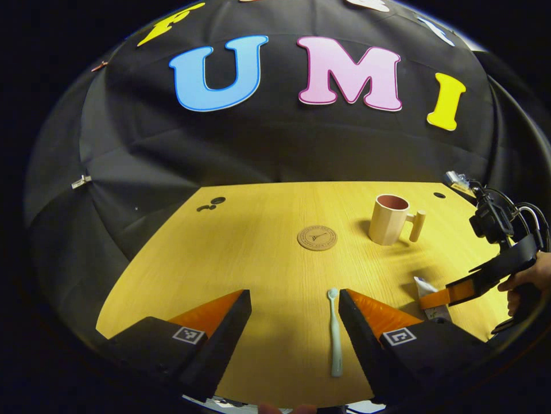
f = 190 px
Camera-wise, the slim pale-green toothbrush at (334, 333) or the tabletop at (251, 253), which is closer? Answer in JSON.
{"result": "slim pale-green toothbrush"}
Camera-wise, point (408, 255) or point (216, 311), which is closer? Answer in JSON.
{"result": "point (216, 311)"}
Camera-wise, point (418, 159) or point (153, 294), which is closer? Answer in JSON.
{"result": "point (153, 294)"}
Camera-wise, point (359, 111) or point (256, 150), which is closer? Answer in JSON.
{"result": "point (359, 111)"}
From this vantage point, how far off is point (155, 199)? [millimetres] No need to be exact. Answer in JSON.
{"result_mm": 655}
what is distance between the slim pale-green toothbrush at (334, 333) and the tabletop at (251, 253)
[millimetres] No need to be exact. Answer in JSON.
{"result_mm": 247}
